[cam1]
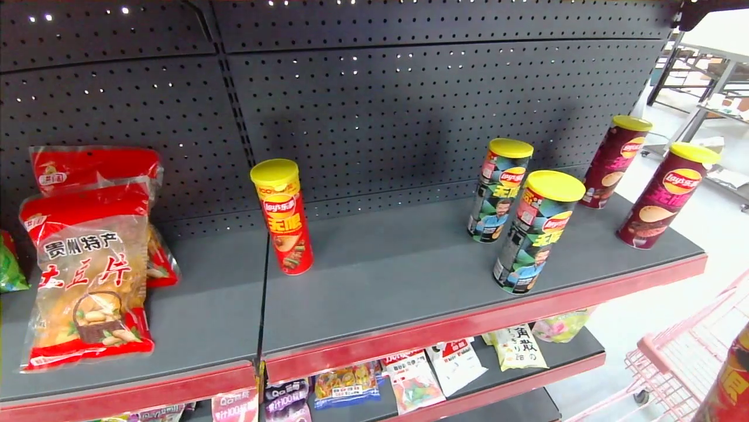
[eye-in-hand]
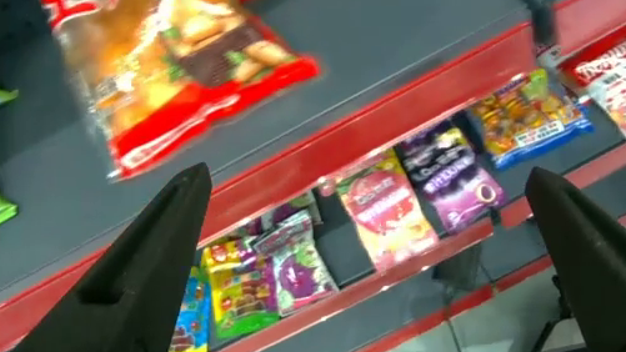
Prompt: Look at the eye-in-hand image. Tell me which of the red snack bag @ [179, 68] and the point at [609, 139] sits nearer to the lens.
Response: The red snack bag @ [179, 68].

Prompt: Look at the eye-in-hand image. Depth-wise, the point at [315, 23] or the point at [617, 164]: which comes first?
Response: The point at [315, 23].

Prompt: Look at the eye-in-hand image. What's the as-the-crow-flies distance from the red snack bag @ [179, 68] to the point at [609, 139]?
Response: Around 63.7 cm.

